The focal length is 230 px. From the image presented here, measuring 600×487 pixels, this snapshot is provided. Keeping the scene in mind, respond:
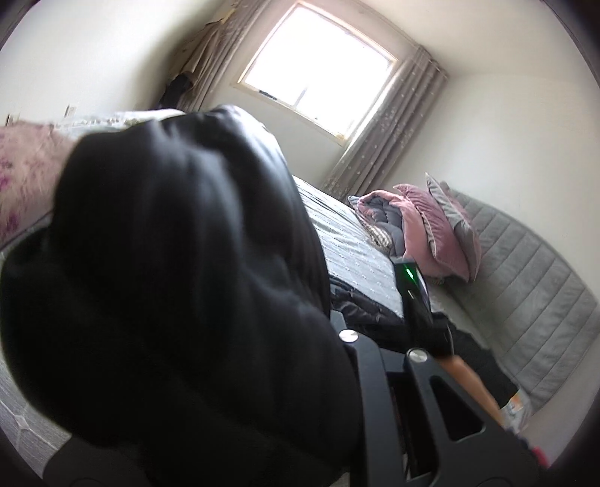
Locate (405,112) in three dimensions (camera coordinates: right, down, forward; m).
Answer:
(1.343, -1.433, 2.139)

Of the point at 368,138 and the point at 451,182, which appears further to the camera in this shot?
the point at 368,138

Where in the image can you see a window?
[319,64]

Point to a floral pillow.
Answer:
[23, 180]

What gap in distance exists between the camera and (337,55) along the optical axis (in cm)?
201.4

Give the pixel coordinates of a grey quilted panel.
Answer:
[525,270]

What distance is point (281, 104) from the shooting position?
7.172 ft

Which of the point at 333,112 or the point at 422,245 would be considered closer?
the point at 422,245

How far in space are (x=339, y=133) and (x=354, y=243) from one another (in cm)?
202.7

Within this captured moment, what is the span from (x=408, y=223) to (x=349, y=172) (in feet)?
5.172

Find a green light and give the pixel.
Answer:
(409, 273)

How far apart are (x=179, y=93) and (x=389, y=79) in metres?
2.286

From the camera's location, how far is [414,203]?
45.62 inches

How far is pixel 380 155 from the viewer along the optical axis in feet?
7.837

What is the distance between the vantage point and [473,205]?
123.4 centimetres

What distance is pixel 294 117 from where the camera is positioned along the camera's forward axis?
2.288 meters

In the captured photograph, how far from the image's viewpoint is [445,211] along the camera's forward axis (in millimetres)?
1058

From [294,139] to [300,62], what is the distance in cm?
93.7

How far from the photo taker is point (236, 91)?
2.032 m

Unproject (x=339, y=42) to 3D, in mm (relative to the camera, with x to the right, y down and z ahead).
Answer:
(582, -2265, 1926)

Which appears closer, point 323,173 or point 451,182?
point 451,182
